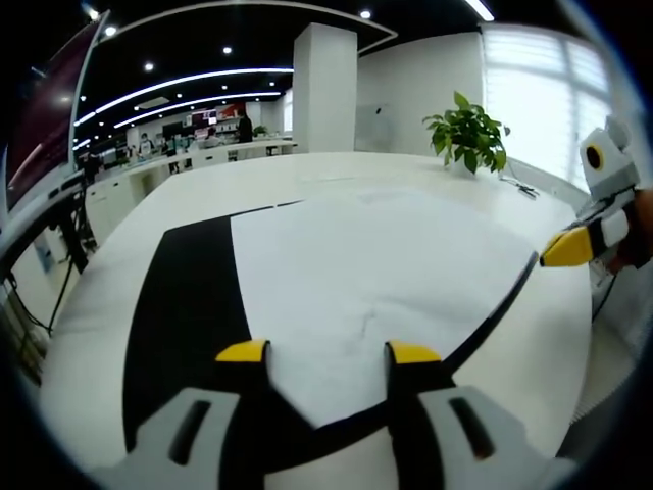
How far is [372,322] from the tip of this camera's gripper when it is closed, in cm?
3.3

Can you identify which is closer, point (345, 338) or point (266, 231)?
point (345, 338)

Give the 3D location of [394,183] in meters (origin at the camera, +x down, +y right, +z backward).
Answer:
(-0.150, 0.161, -0.493)

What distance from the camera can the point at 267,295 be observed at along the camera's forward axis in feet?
0.52

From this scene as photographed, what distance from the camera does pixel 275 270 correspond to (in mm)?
187

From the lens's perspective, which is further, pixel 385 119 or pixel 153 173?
pixel 385 119

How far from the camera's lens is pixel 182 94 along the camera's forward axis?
154.80 inches

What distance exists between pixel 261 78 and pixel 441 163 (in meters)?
6.26

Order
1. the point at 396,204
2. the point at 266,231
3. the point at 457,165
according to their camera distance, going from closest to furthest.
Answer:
the point at 266,231
the point at 396,204
the point at 457,165

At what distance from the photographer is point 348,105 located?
2565 millimetres

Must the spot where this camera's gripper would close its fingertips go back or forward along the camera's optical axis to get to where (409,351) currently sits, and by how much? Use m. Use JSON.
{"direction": "back", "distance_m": 0.028}

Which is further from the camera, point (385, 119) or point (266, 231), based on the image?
point (385, 119)

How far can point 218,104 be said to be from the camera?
16.608 feet

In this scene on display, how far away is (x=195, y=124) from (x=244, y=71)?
1.65 m

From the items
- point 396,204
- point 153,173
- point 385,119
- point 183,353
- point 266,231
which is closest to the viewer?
point 183,353

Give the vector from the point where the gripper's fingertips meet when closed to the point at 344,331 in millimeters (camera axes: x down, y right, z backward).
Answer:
(-3, 7, -15)

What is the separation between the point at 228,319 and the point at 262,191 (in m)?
0.33

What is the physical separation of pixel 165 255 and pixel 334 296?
0.681 feet

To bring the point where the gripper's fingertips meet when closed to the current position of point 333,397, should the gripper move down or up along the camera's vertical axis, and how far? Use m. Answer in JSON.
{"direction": "down", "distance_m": 0.021}

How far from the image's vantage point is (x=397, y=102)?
8.825 feet

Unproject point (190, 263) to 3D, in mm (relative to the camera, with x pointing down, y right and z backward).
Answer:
(21, -146, -192)

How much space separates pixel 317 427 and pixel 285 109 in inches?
283.81

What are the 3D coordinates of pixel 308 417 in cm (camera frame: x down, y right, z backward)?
(8.6, -1.0, -8.1)

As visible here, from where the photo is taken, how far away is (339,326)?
0.438 ft

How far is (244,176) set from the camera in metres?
0.57

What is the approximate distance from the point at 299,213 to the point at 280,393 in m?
0.23

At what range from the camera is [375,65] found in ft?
9.11
